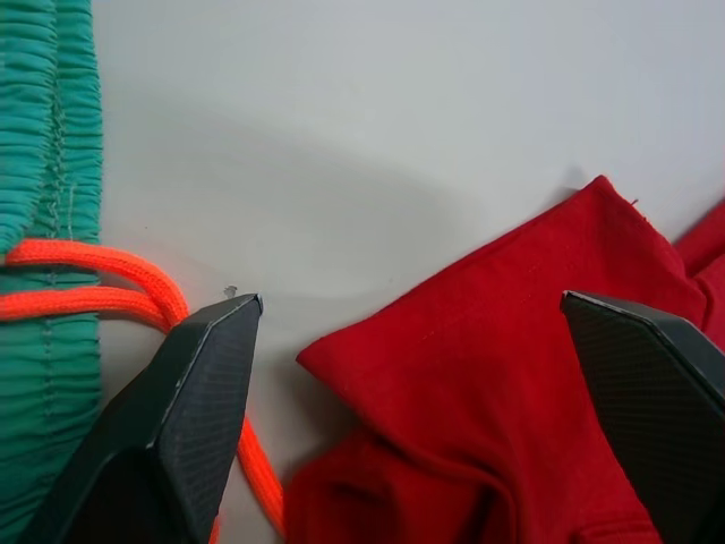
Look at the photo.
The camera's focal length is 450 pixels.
The surface at [120, 202] is how far from the camera (centimetres)?
Answer: Somewhere near 10.2 centimeters.
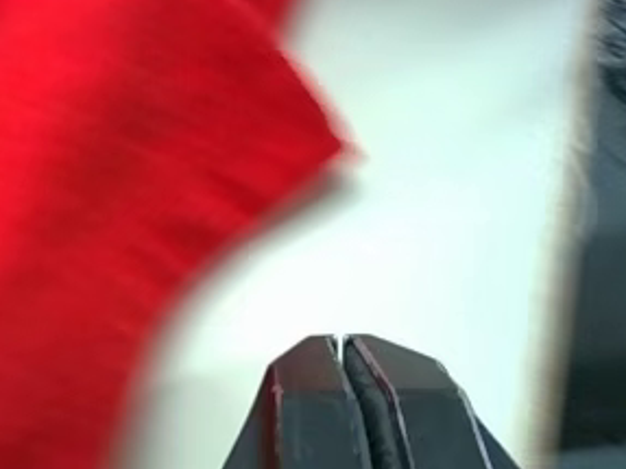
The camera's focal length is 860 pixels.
The surface at [594, 11] is how far from the camera (centimetres)?
Answer: Somewhere near 24.2 centimeters.
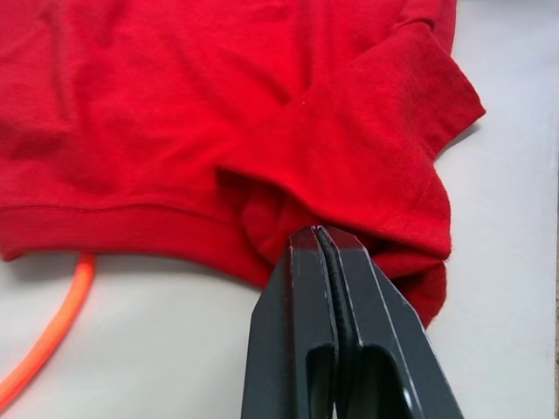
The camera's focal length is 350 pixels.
The surface at [403, 95] is how far from the camera (centimetres)?
Answer: Somewhere near 13.6 centimeters.
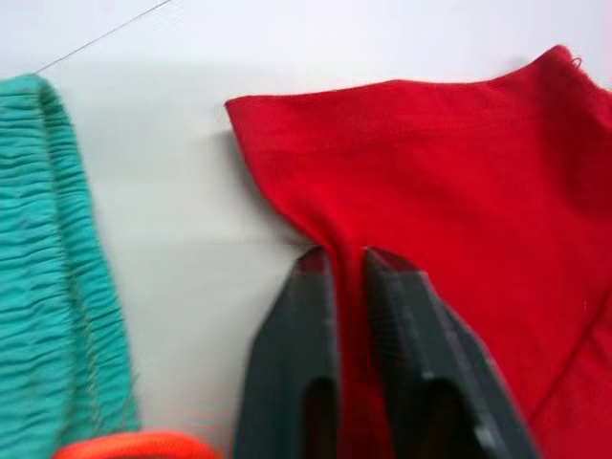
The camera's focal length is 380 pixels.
The surface at [404, 209] is how far from the camera (centimetres)?
Answer: Somewhere near 11.0 centimeters.
